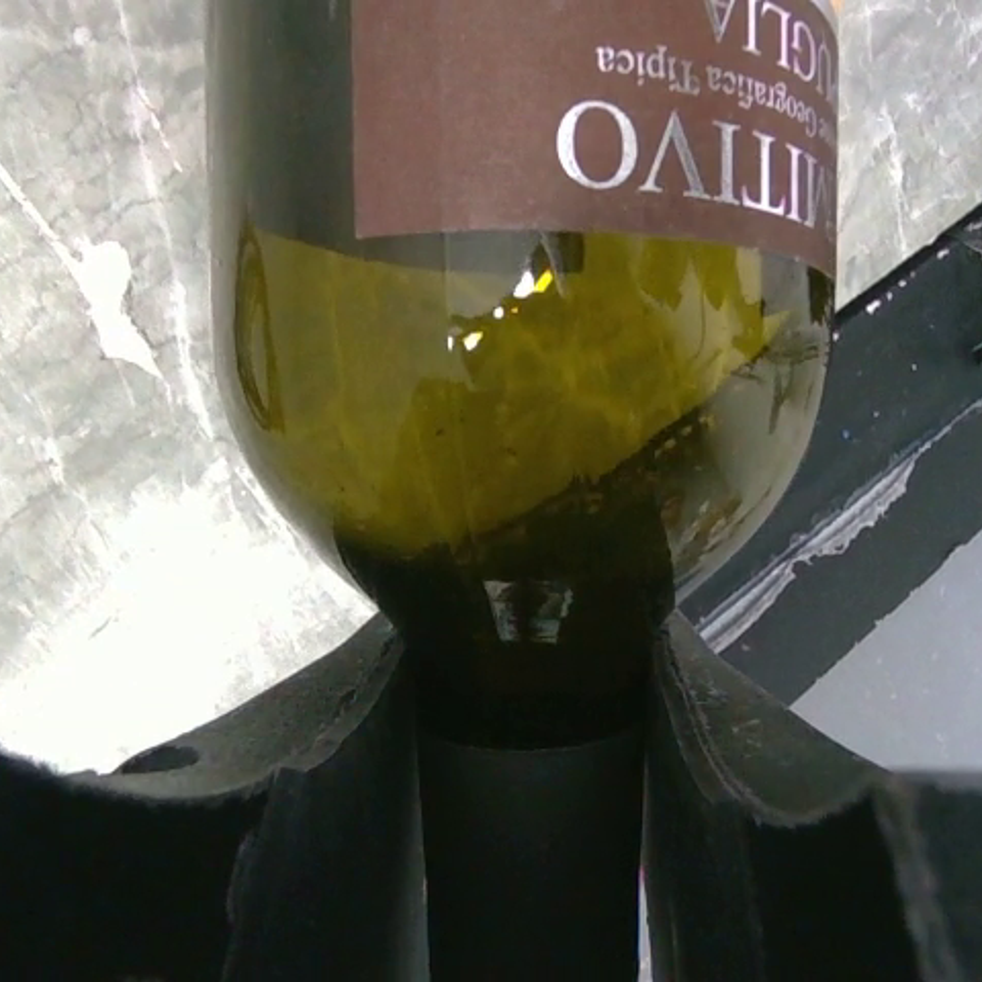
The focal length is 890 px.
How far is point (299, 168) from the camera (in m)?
0.08
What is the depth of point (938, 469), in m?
0.35
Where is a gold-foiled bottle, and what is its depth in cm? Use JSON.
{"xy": [526, 183], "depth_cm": 7.5}
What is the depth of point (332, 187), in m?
0.08
